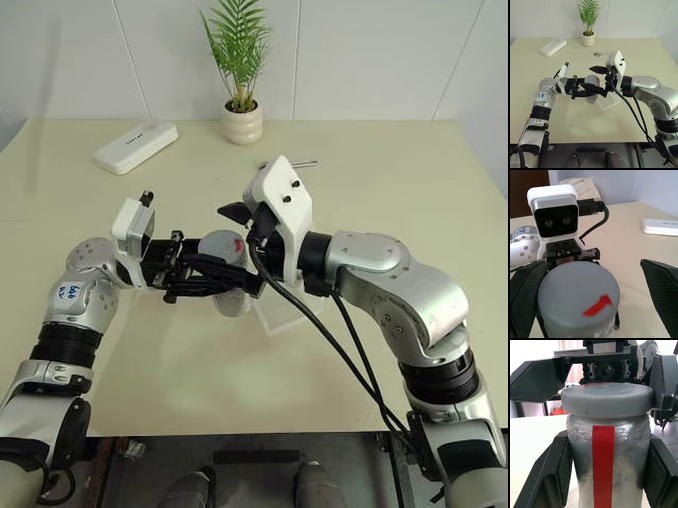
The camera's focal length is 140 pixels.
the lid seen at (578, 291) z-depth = 7.7 centimeters.
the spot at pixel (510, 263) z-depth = 20.2 centimeters.
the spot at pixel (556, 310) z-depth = 6.8 centimeters.
